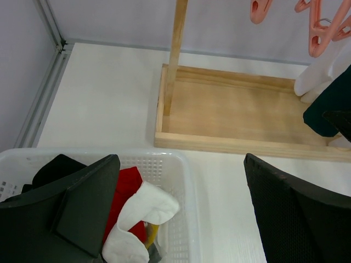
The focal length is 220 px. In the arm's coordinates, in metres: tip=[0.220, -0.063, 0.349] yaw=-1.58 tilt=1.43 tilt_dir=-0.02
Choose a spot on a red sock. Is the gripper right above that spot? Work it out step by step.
Red sock: at (129, 189)
Going straight down, the gripper lands at: (161, 223)
Gap right in the image ≈ -0.063 m
Gap up in the image ≈ 0.054 m
Image right, in the arm's axes = (cos(yaw), sin(yaw)) = (cos(-1.58), sin(-1.58)) = (-0.009, -1.000)
Image up, in the arm's axes = (-sin(yaw), cos(yaw)) = (1.000, -0.009)
Move = gap right × image right + gap up × image up = -0.063 × (-0.009, -1.000) + 0.054 × (1.000, -0.009) = (0.055, 0.063) m
New position = tip + move = (0.220, -0.063) + (0.055, 0.063) = (0.275, 0.000) m
Distance to move = √(0.055² + 0.063²) = 0.084 m
Lined up (within 0.02 m)? 0.084 ≥ 0.02, so no
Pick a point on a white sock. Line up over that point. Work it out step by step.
White sock: at (148, 208)
Going straight down, the gripper lands at: (161, 223)
Gap right in the image ≈ -0.023 m
Gap up in the image ≈ 0.020 m
Image right, in the arm's axes = (cos(yaw), sin(yaw)) = (cos(-1.58), sin(-1.58)) = (-0.009, -1.000)
Image up, in the arm's axes = (-sin(yaw), cos(yaw)) = (1.000, -0.009)
Move = gap right × image right + gap up × image up = -0.023 × (-0.009, -1.000) + 0.020 × (1.000, -0.009) = (0.020, 0.023) m
New position = tip + move = (0.220, -0.063) + (0.020, 0.023) = (0.240, -0.040) m
Distance to move = √(0.020² + 0.023²) = 0.030 m
Lined up already (within 0.02 m)? 0.030 ≥ 0.02, so no
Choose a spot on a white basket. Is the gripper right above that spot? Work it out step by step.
White basket: at (186, 186)
Going straight down, the gripper lands at: (161, 223)
Gap right in the image ≈ 0.040 m
Gap up in the image ≈ 0.055 m
Image right, in the arm's axes = (cos(yaw), sin(yaw)) = (cos(-1.58), sin(-1.58)) = (-0.009, -1.000)
Image up, in the arm's axes = (-sin(yaw), cos(yaw)) = (1.000, -0.009)
Move = gap right × image right + gap up × image up = 0.040 × (-0.009, -1.000) + 0.055 × (1.000, -0.009) = (0.055, -0.040) m
New position = tip + move = (0.220, -0.063) + (0.055, -0.040) = (0.275, -0.103) m
Distance to move = √(0.055² + (-0.040)²) = 0.068 m
Lined up (within 0.02 m)? 0.068 ≥ 0.02, so no
